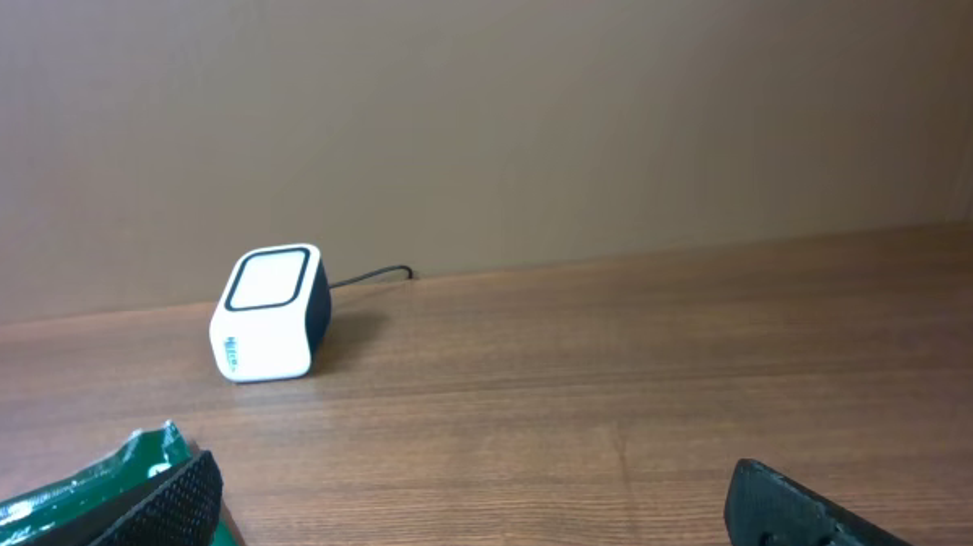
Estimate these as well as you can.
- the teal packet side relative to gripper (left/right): left
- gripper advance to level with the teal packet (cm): 16.4
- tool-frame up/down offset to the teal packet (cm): down 20.2
